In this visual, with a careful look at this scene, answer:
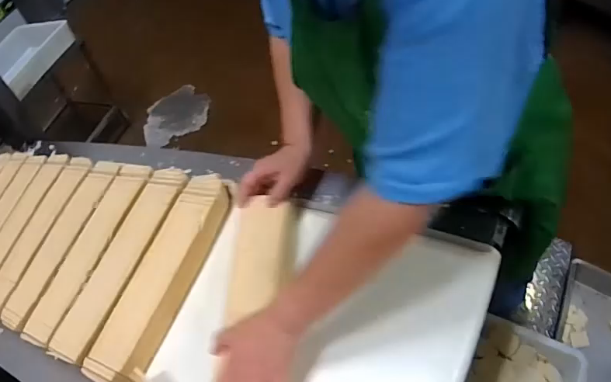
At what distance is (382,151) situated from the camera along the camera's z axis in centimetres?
45.7

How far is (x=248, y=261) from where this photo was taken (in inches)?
26.36

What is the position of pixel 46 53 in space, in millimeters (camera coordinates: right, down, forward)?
(-1074, -668, 1806)

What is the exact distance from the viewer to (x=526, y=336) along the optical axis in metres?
1.018

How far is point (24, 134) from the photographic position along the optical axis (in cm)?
133.2

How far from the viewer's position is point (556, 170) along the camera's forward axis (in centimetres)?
64.8

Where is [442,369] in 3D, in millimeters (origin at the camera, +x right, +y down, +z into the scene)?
(189, 228, 586)

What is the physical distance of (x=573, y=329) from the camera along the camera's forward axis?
143.0cm

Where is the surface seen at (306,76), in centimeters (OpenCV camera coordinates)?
(0.4, -16.4, 66.4)

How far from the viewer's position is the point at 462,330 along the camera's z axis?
2.024ft

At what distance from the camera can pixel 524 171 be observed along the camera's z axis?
0.637m

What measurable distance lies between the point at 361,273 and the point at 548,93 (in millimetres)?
407

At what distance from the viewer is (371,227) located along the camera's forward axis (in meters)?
0.477
